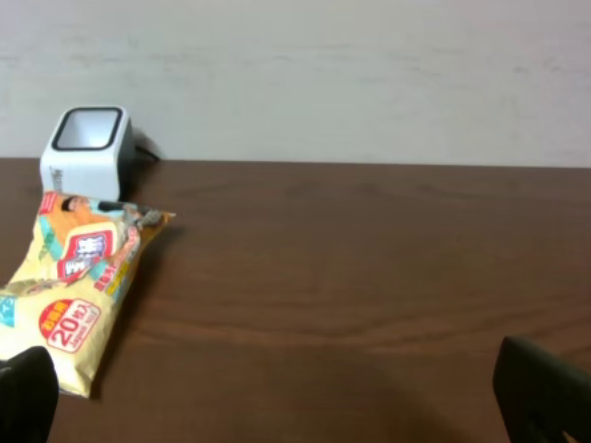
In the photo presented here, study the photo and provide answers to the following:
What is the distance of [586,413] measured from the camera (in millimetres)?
73

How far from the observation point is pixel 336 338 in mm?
327

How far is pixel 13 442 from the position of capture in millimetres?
77

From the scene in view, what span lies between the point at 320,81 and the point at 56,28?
0.342 meters

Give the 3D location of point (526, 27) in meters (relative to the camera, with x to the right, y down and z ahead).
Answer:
(0.272, -0.230, 0.530)

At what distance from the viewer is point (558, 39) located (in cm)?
53.6

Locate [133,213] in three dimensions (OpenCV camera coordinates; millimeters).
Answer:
(-143, -7, 373)

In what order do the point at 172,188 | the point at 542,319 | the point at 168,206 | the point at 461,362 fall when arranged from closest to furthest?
1. the point at 461,362
2. the point at 542,319
3. the point at 168,206
4. the point at 172,188

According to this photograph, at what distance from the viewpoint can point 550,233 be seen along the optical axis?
46.3 cm

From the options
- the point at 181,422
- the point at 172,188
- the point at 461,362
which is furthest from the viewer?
the point at 172,188

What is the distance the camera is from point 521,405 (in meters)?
0.090

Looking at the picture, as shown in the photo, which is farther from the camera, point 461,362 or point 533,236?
point 533,236

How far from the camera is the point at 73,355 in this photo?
263 millimetres

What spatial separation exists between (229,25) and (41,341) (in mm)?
420

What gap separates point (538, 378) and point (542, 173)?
0.590 meters

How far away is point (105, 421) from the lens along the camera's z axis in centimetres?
26.1

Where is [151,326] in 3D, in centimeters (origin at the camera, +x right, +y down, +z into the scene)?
(-11.4, 8.3, 33.1)

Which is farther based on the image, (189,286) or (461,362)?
(189,286)

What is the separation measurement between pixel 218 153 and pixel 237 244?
0.220 meters

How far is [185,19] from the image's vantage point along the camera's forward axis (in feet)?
1.713

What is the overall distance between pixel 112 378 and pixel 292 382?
0.406 feet

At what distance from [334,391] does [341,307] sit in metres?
0.081

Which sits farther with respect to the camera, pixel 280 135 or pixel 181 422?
pixel 280 135
